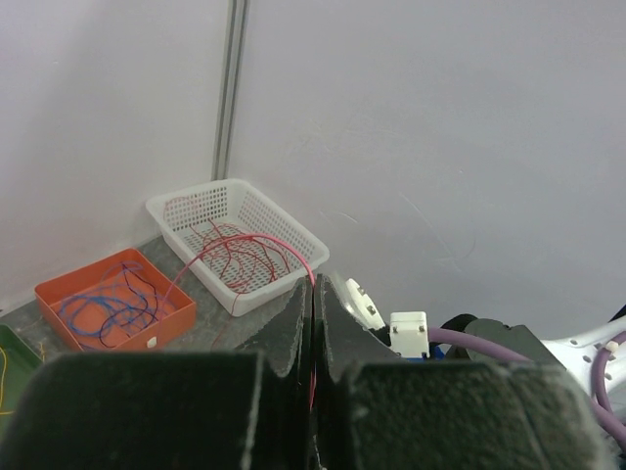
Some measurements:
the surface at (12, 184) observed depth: 58 centimeters
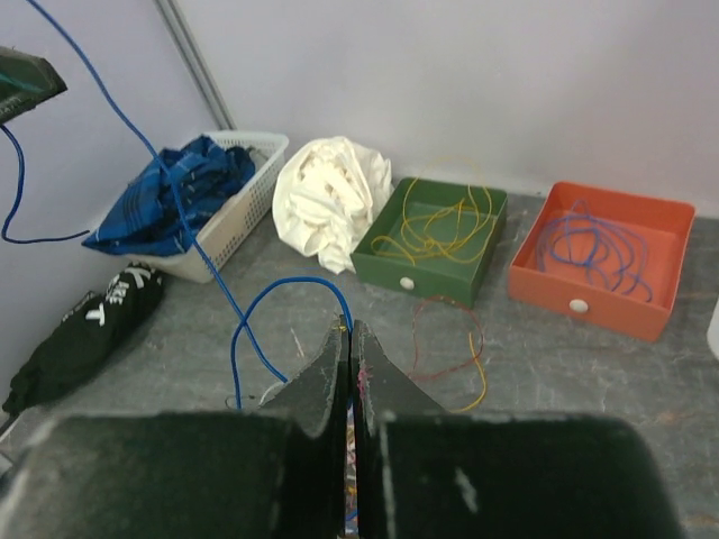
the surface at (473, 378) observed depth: 55 centimeters
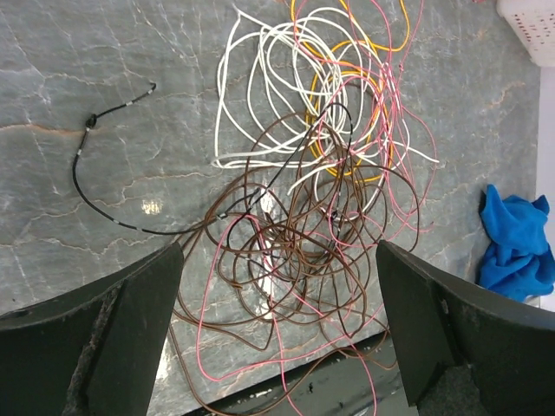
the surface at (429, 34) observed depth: 39 centimeters
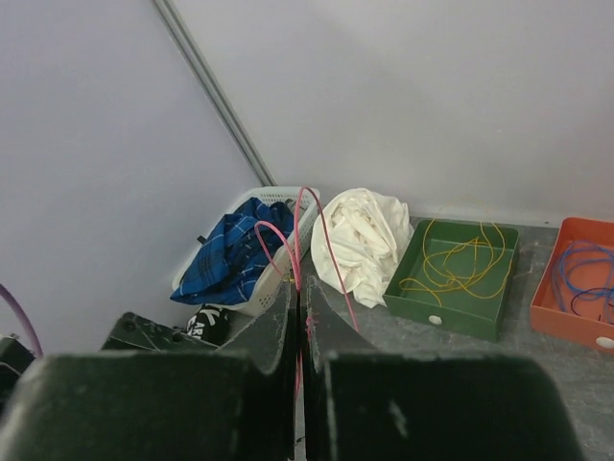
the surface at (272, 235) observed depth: 79 centimeters
